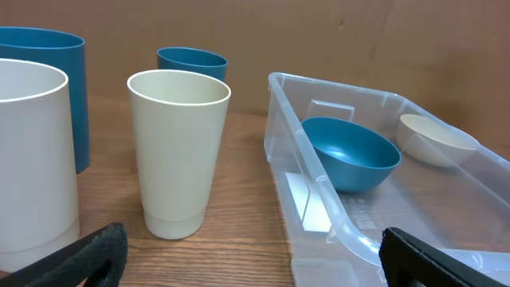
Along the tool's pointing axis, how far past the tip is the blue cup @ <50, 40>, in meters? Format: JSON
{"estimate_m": 0.257}
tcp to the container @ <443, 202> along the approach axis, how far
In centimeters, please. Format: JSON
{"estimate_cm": 23.2}
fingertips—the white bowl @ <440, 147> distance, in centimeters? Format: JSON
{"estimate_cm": 41.5}
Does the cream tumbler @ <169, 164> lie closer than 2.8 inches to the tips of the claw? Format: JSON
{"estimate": false}
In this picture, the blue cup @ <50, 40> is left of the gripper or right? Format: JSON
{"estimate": "left"}
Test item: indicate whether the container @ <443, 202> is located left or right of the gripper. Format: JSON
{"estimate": "right"}
